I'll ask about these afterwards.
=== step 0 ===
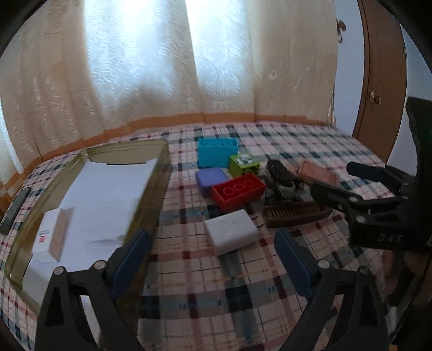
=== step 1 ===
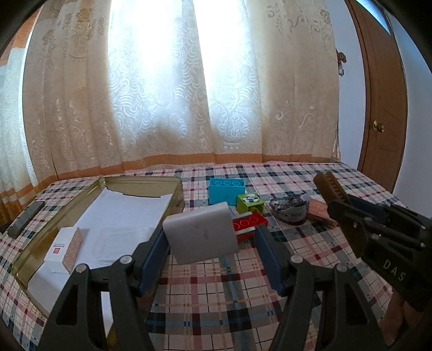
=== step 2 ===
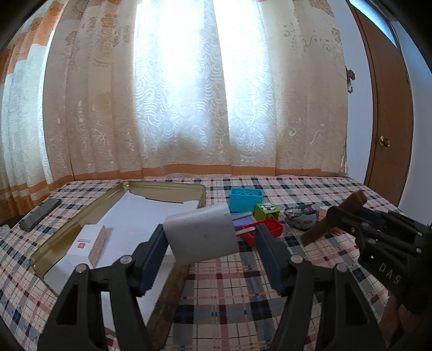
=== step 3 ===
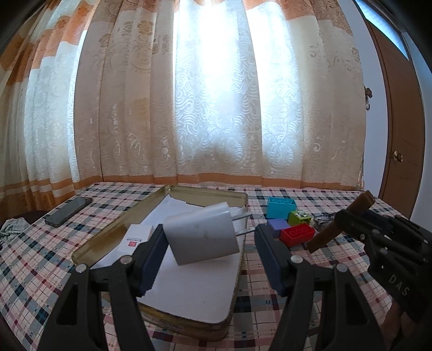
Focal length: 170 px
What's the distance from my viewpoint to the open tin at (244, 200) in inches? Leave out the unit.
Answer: 13.5
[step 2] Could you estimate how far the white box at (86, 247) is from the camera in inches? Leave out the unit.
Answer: 6.6
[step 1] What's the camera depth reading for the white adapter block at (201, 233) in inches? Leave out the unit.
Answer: 4.1
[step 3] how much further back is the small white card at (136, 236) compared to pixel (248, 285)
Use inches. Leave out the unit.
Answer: 1.6
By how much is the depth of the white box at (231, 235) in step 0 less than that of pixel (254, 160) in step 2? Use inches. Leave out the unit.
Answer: 13.5
